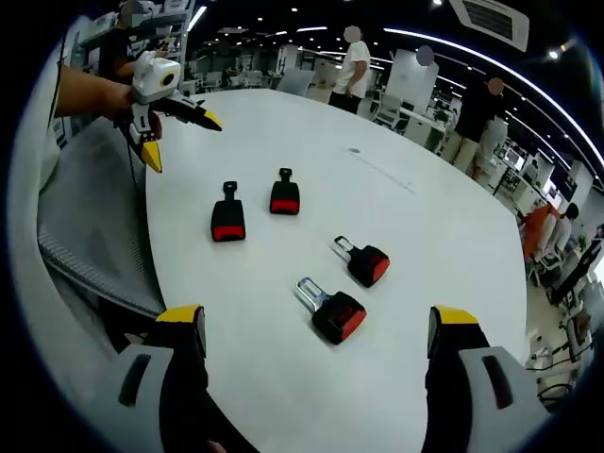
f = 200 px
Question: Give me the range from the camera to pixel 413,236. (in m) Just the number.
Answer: 0.379

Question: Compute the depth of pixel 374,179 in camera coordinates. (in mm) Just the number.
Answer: 544

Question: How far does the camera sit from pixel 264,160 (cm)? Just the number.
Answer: 50.2

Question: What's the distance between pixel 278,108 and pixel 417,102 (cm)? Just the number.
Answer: 555.0

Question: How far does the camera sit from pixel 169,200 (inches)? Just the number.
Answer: 13.3

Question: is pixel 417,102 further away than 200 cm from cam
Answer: yes

